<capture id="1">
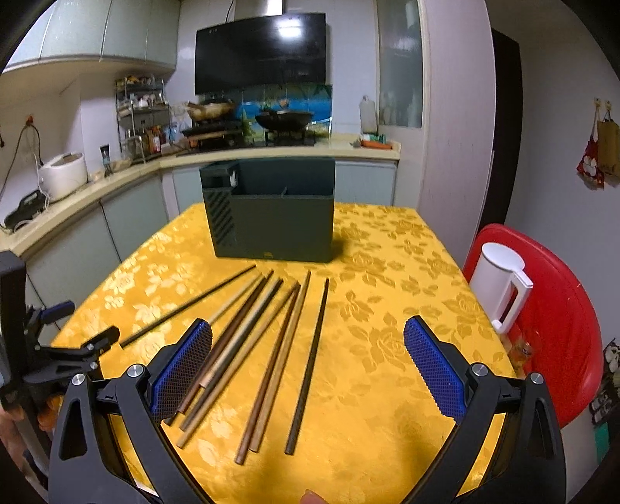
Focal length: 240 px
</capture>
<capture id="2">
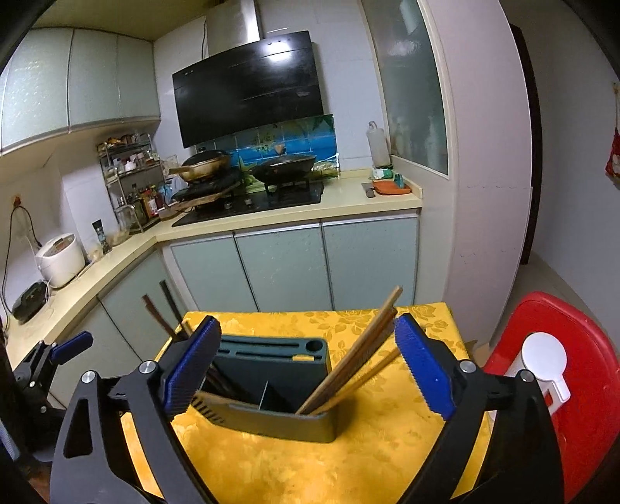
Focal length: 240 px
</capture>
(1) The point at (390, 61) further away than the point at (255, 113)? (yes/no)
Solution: no
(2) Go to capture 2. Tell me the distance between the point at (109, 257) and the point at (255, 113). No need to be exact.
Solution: 41 inches or so.
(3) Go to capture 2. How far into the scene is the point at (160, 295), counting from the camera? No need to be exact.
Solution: Around 40 inches.
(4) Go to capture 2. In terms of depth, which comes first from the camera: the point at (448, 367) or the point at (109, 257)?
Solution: Looks like the point at (448, 367).
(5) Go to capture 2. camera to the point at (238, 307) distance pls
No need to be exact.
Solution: 45 inches, roughly.
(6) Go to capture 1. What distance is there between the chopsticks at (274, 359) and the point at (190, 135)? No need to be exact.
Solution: My estimate is 50 inches.
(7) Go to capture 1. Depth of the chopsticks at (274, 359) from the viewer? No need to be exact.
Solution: Estimated at 9 inches.
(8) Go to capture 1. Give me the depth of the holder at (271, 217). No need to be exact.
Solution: The camera is 14 inches from the holder at (271, 217).
